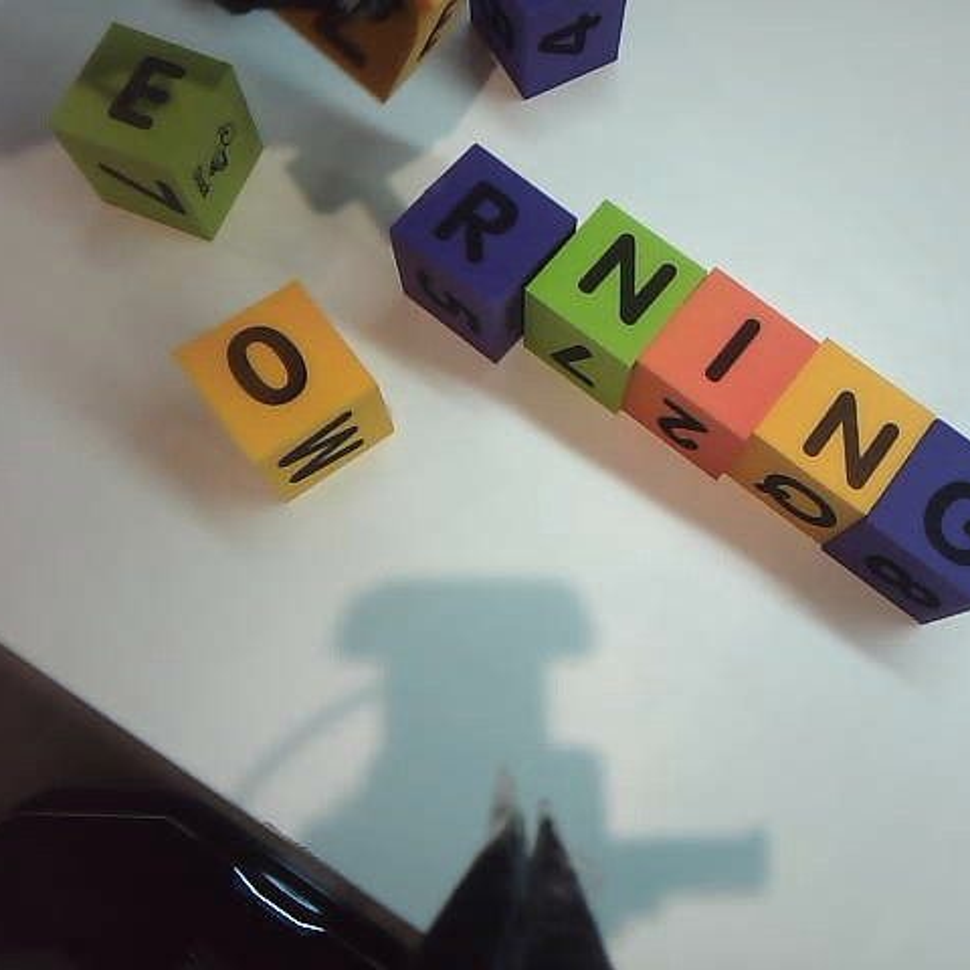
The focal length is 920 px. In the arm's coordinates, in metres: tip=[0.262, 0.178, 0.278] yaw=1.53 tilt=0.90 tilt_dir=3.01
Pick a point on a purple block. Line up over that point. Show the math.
Purple block: pixel (483, 231)
Spot straight below the gripper: (512, 817)
Offset right in the picture ≈ -0.023 m
Offset up in the picture ≈ 0.202 m
Picture right, in the arm's axes = (cos(yaw), sin(yaw)) = (cos(1.53), sin(1.53)) = (0.041, 0.999)
Picture up, in the arm's axes = (-sin(yaw), cos(yaw)) = (-0.999, 0.041)
Move = offset right × picture right + offset up × picture up = -0.023 × (0.041, 0.999) + 0.202 × (-0.999, 0.041) = (-0.203, -0.015) m
Target = tip + move = (0.262, 0.178) + (-0.203, -0.015) = (0.059, 0.163) m
Length of the move = √((-0.203)² + (-0.015)²) = 0.204 m
Lined up before the move (within 0.02 m)? 0.204 ≥ 0.02, so no
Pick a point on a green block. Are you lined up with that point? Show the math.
Green block: pixel (617, 281)
Spot straight below the gripper: (512, 817)
Offset right in the picture ≈ 0.026 m
Offset up in the picture ≈ 0.185 m
Picture right, in the arm's axes = (cos(yaw), sin(yaw)) = (cos(1.53), sin(1.53)) = (0.041, 0.999)
Picture up, in the arm's axes = (-sin(yaw), cos(yaw)) = (-0.999, 0.041)
Move = offset right × picture right + offset up × picture up = 0.026 × (0.041, 0.999) + 0.185 × (-0.999, 0.041) = (-0.184, 0.034) m
Target = tip + move = (0.262, 0.178) + (-0.184, 0.034) = (0.078, 0.212) m
Length of the move = √((-0.184)² + 0.034²) = 0.187 m
Lined up (within 0.02 m)? 0.187 ≥ 0.02, so no
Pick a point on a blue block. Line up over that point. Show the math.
Blue block: pixel (546, 41)
Spot straight below the gripper: (512, 817)
Offset right in the picture ≈ -0.005 m (measured in the arm's xy plane; from this camera angle, the point appears right of the landing spot)
Offset up in the picture ≈ 0.307 m
Picture right, in the arm's axes = (cos(yaw), sin(yaw)) = (cos(1.53), sin(1.53)) = (0.041, 0.999)
Picture up, in the arm's axes = (-sin(yaw), cos(yaw)) = (-0.999, 0.041)
Move = offset right × picture right + offset up × picture up = -0.005 × (0.041, 0.999) + 0.307 × (-0.999, 0.041) = (-0.307, 0.008) m
Target = tip + move = (0.262, 0.178) + (-0.307, 0.008) = (-0.045, 0.186) m
Length of the move = √((-0.307)² + 0.008²) = 0.307 m
Lined up before the move (within 0.02 m)? 0.307 ≥ 0.02, so no
